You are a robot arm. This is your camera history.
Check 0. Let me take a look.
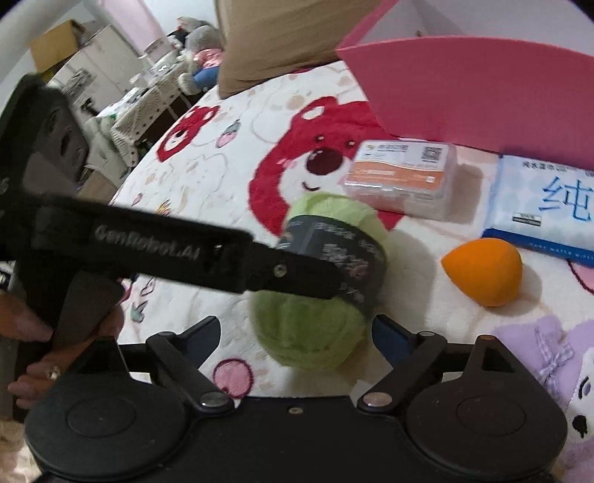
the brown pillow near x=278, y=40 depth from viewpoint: 17.0 inches
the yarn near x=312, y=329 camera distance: 5.5 inches
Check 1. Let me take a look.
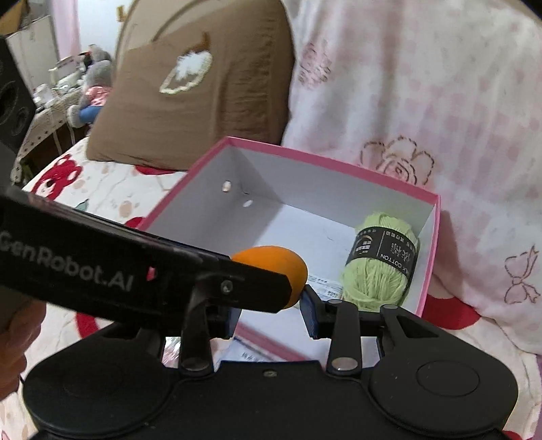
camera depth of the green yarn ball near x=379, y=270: 8.8 inches
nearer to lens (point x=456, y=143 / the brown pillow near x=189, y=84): point x=456, y=143
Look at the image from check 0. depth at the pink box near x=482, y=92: 5.3 inches
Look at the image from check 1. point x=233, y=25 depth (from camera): 12.0 inches
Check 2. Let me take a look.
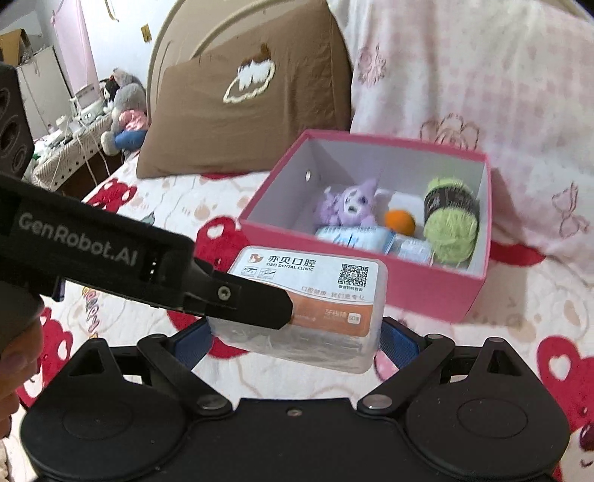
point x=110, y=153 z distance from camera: 40.5 inches
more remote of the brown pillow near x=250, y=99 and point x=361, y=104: the brown pillow near x=250, y=99
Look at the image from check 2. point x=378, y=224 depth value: 15.9 inches
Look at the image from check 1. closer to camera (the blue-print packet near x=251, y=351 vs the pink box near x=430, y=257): the pink box
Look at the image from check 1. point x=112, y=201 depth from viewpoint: 18.1 inches
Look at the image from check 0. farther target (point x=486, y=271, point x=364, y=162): point x=364, y=162
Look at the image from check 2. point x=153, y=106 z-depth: 38.7 inches
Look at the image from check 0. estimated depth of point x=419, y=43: 5.1 inches
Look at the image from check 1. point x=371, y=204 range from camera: 11.2 inches
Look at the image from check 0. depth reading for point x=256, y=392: 7.4 inches
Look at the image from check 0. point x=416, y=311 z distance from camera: 6.4 inches
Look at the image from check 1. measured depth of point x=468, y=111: 6.9 inches
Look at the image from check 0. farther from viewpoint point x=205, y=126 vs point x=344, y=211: point x=205, y=126
